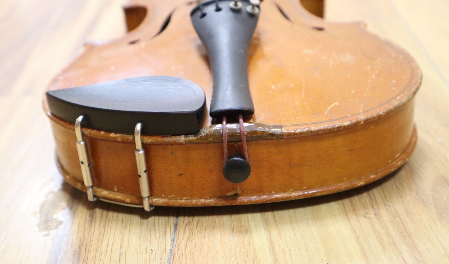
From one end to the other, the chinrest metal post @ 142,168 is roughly 4.7 centimetres.
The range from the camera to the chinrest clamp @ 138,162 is 34.5 centimetres.
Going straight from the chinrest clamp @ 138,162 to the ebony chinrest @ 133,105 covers 3.1 centimetres.
